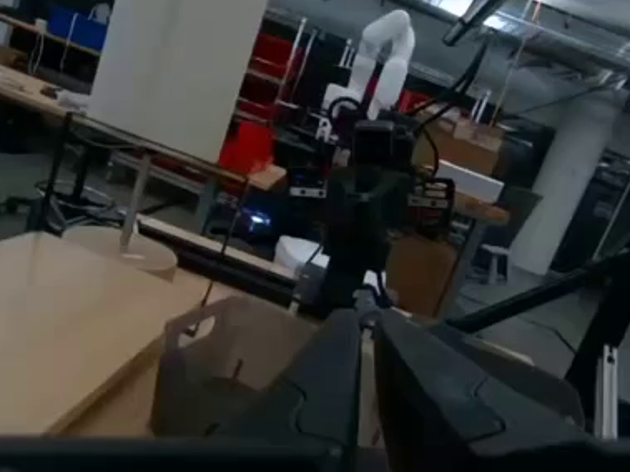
- I want to know how far pixel (620, 198) is from the camera. Use meters. Tell me briefly.
- Along the camera's viewing axis, pixel (620, 198) is 4.3 m out.
- How far away does pixel (456, 329) sit from the point where this was shot? Use meters. Tell me briefly.
- The camera sees pixel (456, 329) at a depth of 0.7 m.
- Say the depth of pixel (27, 203). Use meters. Tell me briefly.
- The z-distance from the camera to pixel (27, 203) is 3.1 m.
- is the camera less than 0.1 m away from pixel (459, 396)
- yes
- Can you tell if pixel (504, 67) is more than 2 m away from the camera?
- yes
- How far away from the viewer does pixel (589, 110) sit? Use meters. Tell me briefly.
- Pixel (589, 110) has a depth from the camera of 4.3 m.
